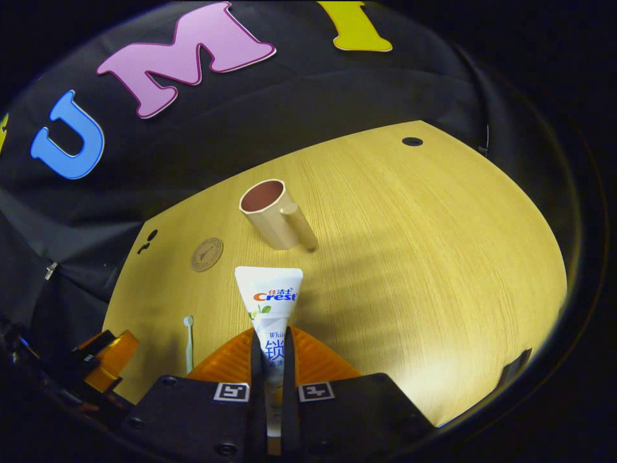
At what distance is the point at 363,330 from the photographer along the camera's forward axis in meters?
0.210

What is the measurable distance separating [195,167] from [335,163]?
1.259 ft

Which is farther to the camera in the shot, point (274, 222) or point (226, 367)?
point (274, 222)

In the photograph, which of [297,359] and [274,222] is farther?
[274,222]

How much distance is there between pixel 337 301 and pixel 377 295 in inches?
2.04

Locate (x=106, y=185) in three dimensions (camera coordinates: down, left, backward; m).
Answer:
(-0.180, 0.628, -0.405)

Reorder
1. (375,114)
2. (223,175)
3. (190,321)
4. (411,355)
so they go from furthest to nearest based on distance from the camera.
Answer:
(223,175) > (375,114) > (190,321) > (411,355)

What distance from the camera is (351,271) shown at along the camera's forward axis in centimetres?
27.0

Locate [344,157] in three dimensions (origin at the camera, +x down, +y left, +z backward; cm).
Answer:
(-19.4, -8.9, -45.2)

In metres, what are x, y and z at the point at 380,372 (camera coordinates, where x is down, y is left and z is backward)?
(0.170, -0.090, -0.168)

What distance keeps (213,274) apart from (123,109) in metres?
0.512

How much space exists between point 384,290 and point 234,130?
49.8 cm

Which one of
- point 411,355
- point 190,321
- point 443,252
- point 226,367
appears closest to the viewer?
point 226,367

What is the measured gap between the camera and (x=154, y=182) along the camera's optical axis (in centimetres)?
48.9

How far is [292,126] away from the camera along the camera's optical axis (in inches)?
18.42

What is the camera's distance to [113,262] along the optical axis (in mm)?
629

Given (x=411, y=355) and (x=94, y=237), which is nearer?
(x=411, y=355)

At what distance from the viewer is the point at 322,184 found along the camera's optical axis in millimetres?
411

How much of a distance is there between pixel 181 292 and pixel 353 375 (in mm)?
393

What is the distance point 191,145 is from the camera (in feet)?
1.421

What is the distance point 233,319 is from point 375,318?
20.2 cm

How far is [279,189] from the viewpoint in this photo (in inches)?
12.16

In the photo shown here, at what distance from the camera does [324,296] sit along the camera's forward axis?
10.11 inches
